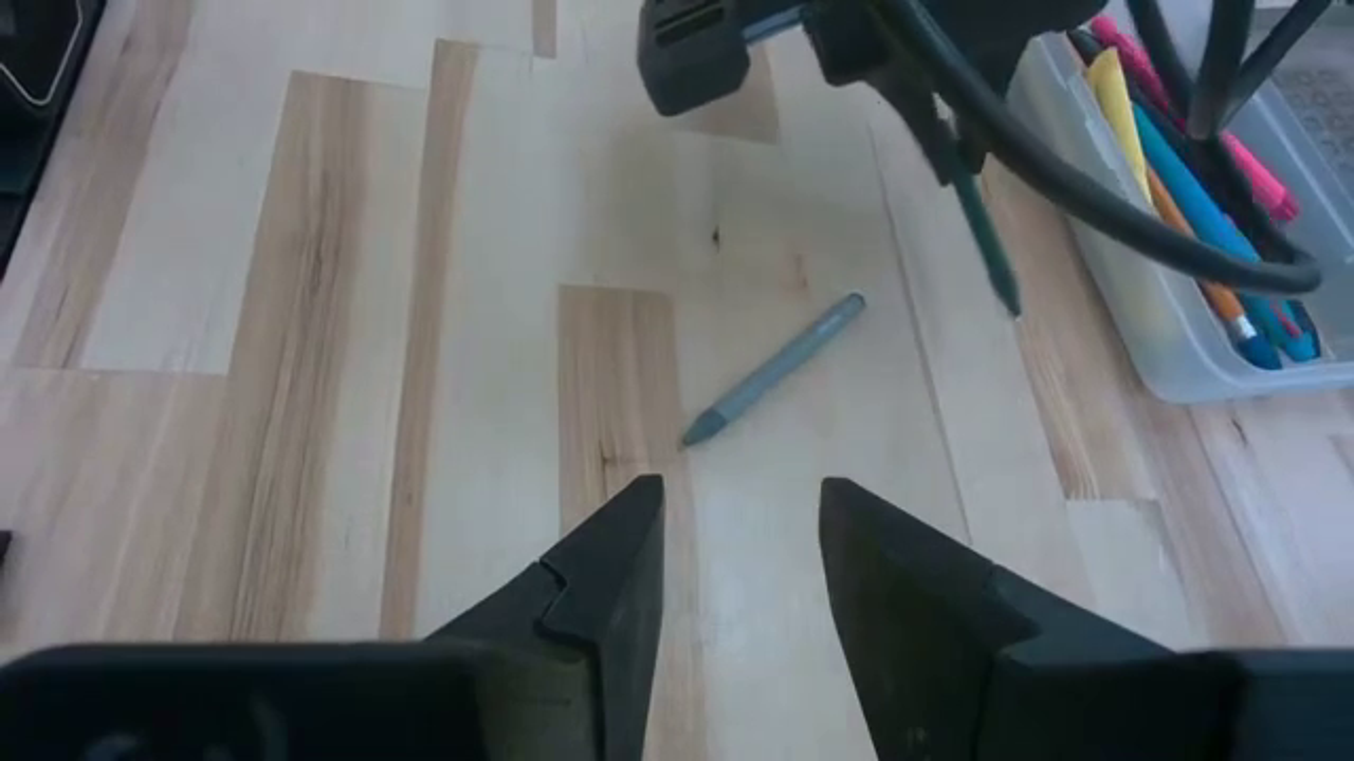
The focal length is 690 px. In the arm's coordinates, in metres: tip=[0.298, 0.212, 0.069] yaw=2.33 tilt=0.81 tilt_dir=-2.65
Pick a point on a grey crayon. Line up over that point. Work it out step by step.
Grey crayon: pixel (771, 368)
Going straight down, the gripper lands at: (629, 579)
Gap right in the picture ≈ 0.046 m
Gap up in the picture ≈ 0.070 m
Picture right, in the arm's axes = (cos(yaw), sin(yaw)) = (cos(2.33), sin(2.33)) = (-0.688, 0.725)
Picture up, in the arm's axes = (-sin(yaw), cos(yaw)) = (-0.725, -0.688)
Move = gap right · picture right + gap up · picture up = 0.046 · (-0.688, 0.725) + 0.070 · (-0.725, -0.688) = (-0.082, -0.015) m
New position = tip + move = (0.298, 0.212) + (-0.082, -0.015) = (0.216, 0.197) m
Distance to move = √((-0.082)² + (-0.015)²) = 0.083 m
Lined up before moving (within 0.02 m)? 0.083 ≥ 0.02, so no
